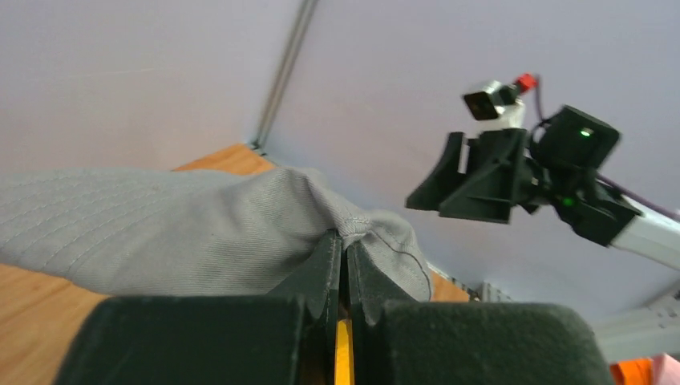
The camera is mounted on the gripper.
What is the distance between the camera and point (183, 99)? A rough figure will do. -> Roughly 63 centimetres.
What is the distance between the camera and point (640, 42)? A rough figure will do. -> Roughly 61 centimetres.
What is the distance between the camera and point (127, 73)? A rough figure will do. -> Roughly 50 centimetres.
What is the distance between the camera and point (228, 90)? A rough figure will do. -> Roughly 75 centimetres.
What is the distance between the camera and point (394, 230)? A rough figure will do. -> Roughly 16 centimetres.
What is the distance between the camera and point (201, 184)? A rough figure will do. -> Roughly 17 centimetres.
